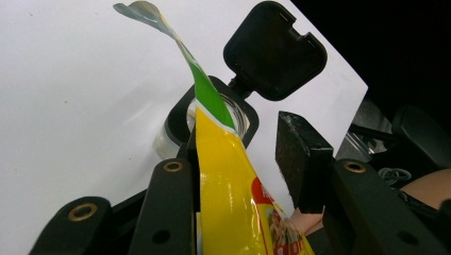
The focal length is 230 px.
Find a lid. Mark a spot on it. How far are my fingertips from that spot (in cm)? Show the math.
Where the fingertips would meet: at (246, 131), depth ≈ 11.2 cm
Lid: at (273, 50), depth ≈ 18.9 cm
Ahead = object depth - fingertip depth = 18.9 - 11.2 = 7.7 cm
Right of the fingertips ≈ 3.0 cm
Down from the fingertips ≈ -6.5 cm
Straight-line distance = √(ahead² + right² + down²) = √(7.7² + 3.0² + (-6.5)²) = 10.5 cm
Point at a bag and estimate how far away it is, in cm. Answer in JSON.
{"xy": [223, 175], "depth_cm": 7.9}
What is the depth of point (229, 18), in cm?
36.3
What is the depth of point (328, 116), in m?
0.39
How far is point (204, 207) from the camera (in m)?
0.07
